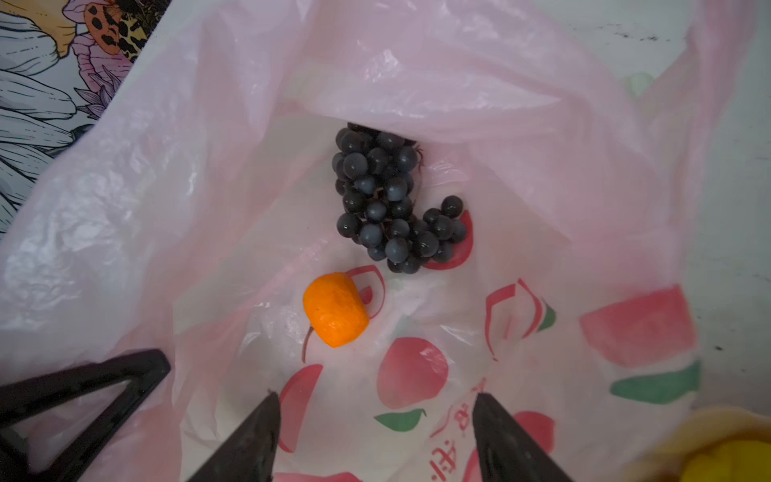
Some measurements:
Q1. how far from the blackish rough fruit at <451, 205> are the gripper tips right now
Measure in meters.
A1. The gap is 0.16 m.

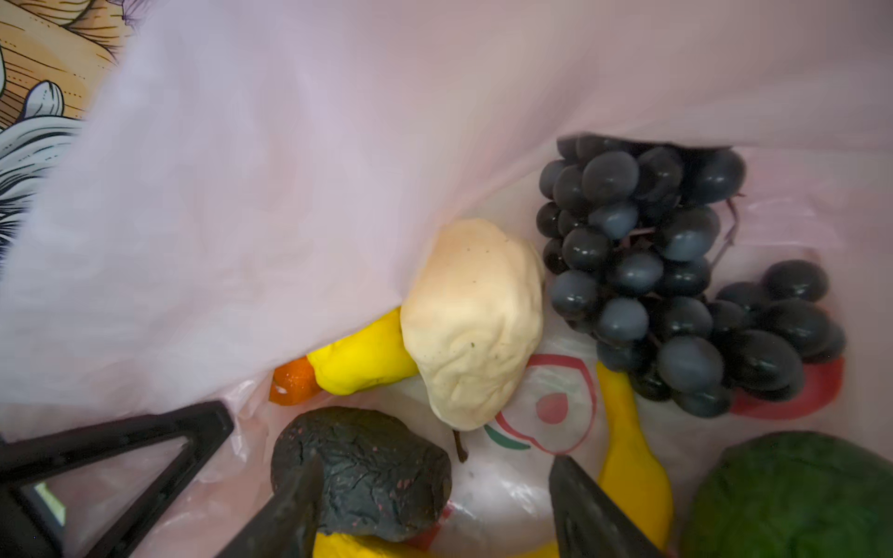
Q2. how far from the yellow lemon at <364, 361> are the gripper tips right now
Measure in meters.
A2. The gap is 0.06 m.

